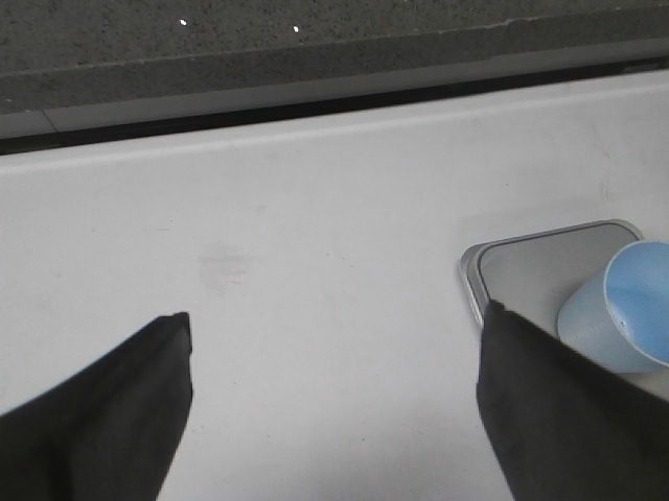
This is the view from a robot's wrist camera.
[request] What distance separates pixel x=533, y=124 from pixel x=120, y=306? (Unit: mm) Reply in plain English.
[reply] I'd say 400 mm.
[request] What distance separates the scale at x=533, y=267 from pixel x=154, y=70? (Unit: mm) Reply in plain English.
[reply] I'd say 319 mm.
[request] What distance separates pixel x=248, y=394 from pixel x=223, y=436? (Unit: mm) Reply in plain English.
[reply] I'd say 32 mm.
